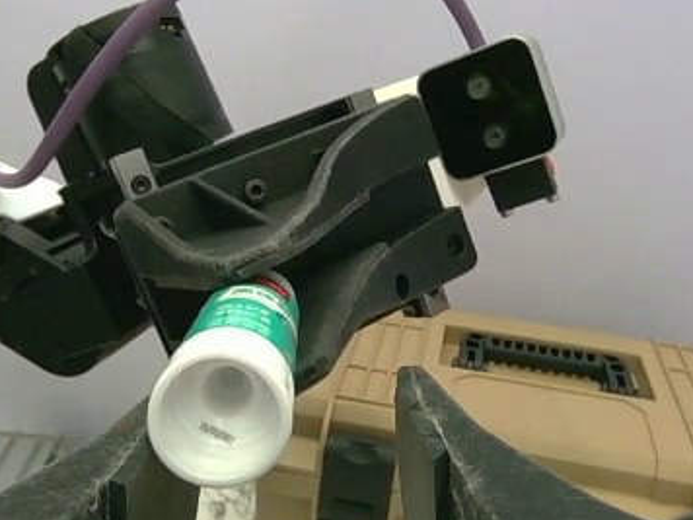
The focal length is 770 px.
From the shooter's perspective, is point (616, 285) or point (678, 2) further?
point (616, 285)

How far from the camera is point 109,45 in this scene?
0.27m

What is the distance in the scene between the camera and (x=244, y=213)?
19.9cm

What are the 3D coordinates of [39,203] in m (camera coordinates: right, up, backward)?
(-0.143, 0.026, -0.353)

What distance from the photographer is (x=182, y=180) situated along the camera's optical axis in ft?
0.71

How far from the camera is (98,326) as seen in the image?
32.3 cm

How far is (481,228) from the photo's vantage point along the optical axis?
2.471 ft

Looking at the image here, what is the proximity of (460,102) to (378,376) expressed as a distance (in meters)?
0.35

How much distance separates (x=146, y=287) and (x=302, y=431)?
356mm

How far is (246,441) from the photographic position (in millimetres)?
103

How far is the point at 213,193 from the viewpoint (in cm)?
20.7

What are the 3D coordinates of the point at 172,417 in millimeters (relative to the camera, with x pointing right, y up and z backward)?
(-24, -22, -105)

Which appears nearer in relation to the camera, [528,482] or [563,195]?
[528,482]

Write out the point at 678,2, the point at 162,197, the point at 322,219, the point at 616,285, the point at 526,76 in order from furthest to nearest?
the point at 616,285, the point at 678,2, the point at 526,76, the point at 162,197, the point at 322,219

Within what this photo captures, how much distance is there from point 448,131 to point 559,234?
20.20 inches

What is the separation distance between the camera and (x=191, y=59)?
0.987 ft

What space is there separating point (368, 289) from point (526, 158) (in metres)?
0.10

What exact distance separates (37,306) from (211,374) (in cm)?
24.6

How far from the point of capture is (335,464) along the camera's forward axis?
0.53m

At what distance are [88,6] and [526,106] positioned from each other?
0.54m

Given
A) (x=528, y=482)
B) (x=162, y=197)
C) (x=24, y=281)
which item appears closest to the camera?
(x=528, y=482)

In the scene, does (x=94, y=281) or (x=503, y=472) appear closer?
(x=503, y=472)

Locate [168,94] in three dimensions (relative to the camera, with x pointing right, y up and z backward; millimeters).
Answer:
(-68, 62, -289)
